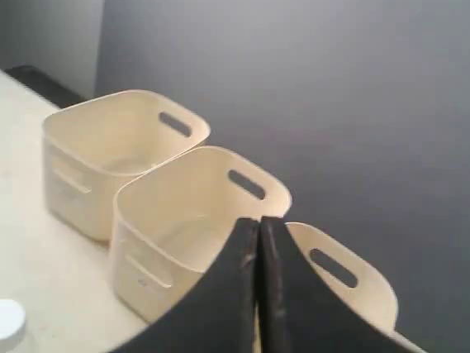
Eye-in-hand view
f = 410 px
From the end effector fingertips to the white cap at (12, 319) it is 32.0 cm.
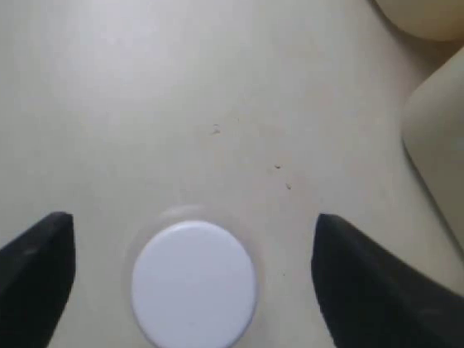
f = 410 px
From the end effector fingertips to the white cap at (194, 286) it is 1.4 cm.
